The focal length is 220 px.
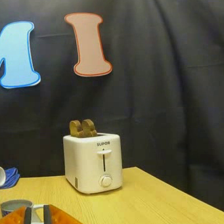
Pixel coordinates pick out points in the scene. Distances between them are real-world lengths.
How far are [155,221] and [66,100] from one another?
55.2cm

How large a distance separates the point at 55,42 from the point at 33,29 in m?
0.108

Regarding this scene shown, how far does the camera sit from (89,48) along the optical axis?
77.6 centimetres

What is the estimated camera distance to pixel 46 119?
27.80 inches

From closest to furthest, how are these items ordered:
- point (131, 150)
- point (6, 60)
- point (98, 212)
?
point (98, 212), point (6, 60), point (131, 150)

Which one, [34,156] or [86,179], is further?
[34,156]

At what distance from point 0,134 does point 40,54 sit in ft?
1.197

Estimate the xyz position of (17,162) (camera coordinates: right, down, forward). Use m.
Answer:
(-0.331, 0.211, 0.677)

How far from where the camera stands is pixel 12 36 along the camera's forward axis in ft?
2.246

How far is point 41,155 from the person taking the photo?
2.302ft

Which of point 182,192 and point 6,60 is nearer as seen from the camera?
point 182,192

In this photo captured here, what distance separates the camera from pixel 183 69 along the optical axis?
0.738 meters

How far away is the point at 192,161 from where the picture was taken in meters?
0.686

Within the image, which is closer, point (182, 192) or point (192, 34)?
point (182, 192)

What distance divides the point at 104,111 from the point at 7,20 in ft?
1.839

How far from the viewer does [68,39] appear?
2.472 ft

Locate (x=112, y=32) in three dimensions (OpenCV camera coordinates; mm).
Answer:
(23, -364, 814)

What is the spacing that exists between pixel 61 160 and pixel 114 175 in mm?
287

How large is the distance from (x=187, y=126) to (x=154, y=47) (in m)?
0.354

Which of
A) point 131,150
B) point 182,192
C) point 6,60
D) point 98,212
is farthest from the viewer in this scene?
point 131,150

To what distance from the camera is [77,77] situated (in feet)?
2.469

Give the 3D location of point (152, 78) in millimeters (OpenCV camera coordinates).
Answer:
(163, -141, 789)

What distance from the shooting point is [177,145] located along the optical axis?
0.725m
